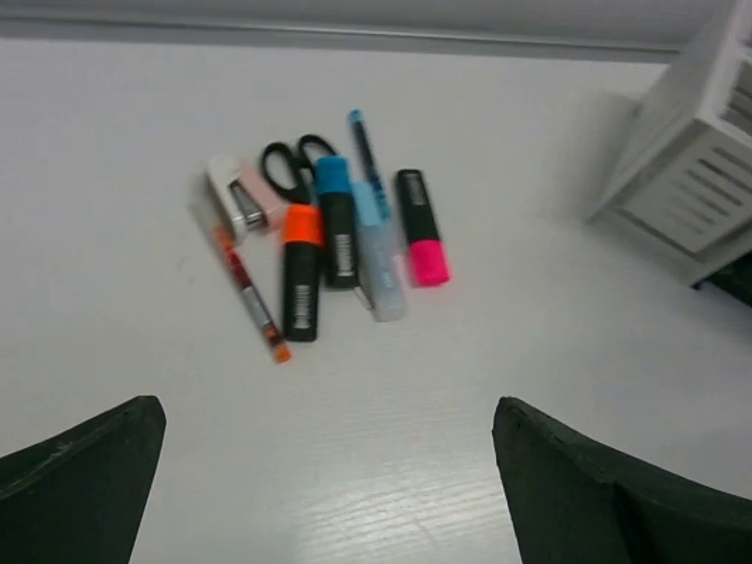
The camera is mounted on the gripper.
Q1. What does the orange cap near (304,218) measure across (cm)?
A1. Something like 2.7 centimetres.

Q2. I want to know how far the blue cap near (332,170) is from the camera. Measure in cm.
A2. Approximately 42.1 centimetres.

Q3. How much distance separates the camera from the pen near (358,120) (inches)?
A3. I'd estimate 18.4 inches.

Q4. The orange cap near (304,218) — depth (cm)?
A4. 40.9 centimetres.

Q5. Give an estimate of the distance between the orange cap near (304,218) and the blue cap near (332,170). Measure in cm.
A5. Just about 4.6 centimetres.

